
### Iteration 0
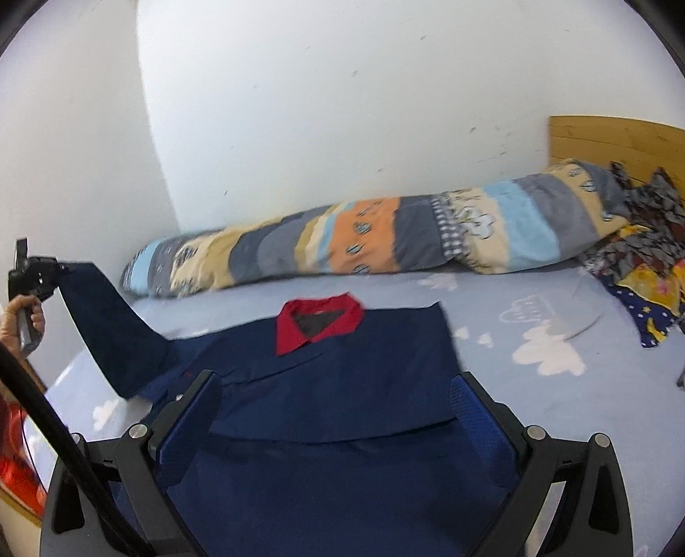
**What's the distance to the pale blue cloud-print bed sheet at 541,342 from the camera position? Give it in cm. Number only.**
35.2

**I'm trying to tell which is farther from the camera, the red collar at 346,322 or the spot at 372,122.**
spot at 372,122

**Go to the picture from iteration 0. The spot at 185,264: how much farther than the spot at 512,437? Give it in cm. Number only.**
76.5


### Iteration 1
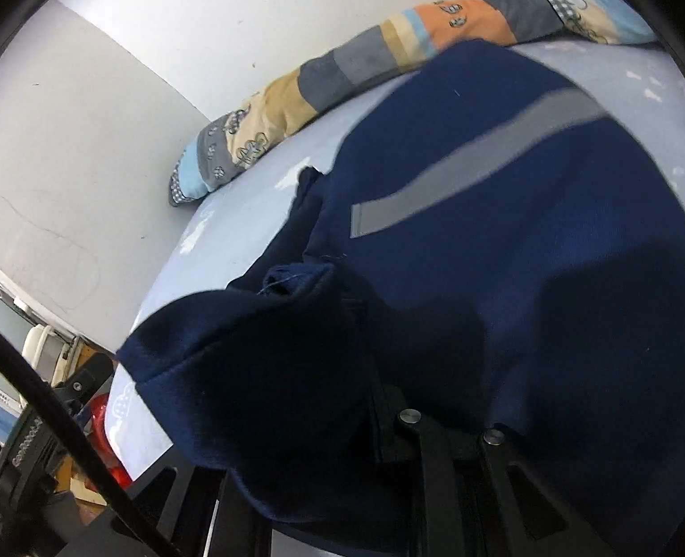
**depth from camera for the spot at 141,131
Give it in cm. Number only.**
74.4

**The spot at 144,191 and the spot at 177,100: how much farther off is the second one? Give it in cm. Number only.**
14.3

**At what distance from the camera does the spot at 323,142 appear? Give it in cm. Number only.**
46.3

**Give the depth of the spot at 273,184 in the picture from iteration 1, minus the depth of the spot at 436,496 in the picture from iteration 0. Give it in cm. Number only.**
28.2

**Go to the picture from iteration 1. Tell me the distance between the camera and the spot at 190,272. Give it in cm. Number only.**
53.1

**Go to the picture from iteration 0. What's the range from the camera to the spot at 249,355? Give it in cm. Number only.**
47.8

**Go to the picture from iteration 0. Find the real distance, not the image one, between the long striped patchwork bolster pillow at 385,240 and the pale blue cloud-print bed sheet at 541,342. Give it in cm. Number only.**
42.6

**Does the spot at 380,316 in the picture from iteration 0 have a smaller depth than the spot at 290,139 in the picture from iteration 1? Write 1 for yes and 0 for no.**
1

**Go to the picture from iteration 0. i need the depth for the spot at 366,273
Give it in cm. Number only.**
69.6

